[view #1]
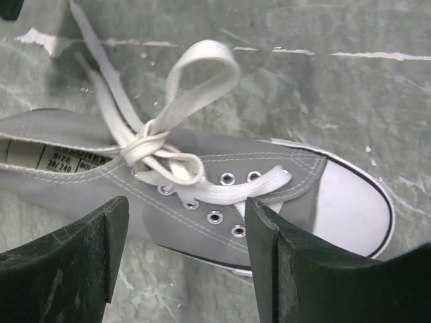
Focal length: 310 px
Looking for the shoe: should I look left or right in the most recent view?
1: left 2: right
1

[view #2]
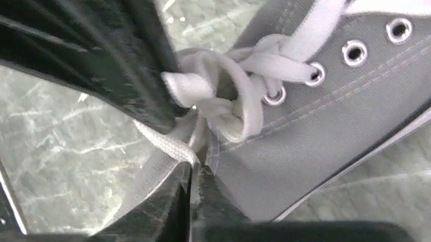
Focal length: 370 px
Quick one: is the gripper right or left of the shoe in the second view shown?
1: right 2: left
2

